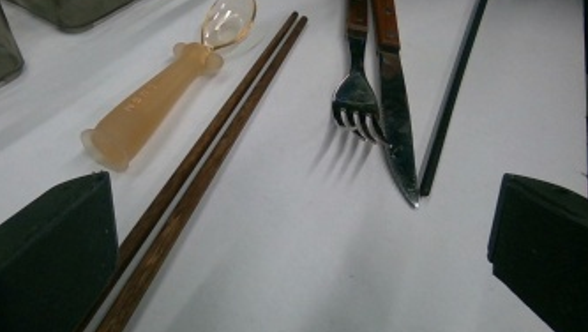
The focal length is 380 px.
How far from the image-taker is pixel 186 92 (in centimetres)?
18.4

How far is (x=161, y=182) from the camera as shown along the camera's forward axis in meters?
0.150

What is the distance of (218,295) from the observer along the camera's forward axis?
0.128 m

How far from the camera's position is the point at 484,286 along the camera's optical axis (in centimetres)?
14.9

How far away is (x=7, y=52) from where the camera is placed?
0.161 metres

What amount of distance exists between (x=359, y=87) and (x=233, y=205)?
3.85 inches

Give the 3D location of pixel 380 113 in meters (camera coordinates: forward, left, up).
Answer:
(0.197, -0.044, 0.027)

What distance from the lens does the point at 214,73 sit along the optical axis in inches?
7.75

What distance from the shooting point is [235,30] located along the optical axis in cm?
21.6

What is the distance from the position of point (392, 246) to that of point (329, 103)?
8.1cm

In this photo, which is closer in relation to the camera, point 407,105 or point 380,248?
point 380,248

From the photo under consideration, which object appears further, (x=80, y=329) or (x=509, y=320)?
(x=509, y=320)

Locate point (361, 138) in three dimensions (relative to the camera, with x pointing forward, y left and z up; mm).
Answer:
(185, -32, 13)

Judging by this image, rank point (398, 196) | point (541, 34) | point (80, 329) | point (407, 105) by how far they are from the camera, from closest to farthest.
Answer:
point (80, 329)
point (398, 196)
point (407, 105)
point (541, 34)

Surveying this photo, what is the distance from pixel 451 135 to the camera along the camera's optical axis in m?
0.200

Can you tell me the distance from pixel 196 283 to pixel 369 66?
155 mm

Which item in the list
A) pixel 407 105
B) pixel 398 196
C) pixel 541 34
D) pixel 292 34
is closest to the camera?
pixel 398 196

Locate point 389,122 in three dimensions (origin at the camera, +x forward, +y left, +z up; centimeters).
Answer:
(19.1, -4.6, 2.1)

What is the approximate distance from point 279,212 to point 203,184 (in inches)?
1.26

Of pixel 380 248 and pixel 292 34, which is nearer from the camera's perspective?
pixel 380 248

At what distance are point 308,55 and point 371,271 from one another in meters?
0.130

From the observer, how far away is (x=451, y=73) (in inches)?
9.27

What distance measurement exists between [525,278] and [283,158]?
0.108 meters
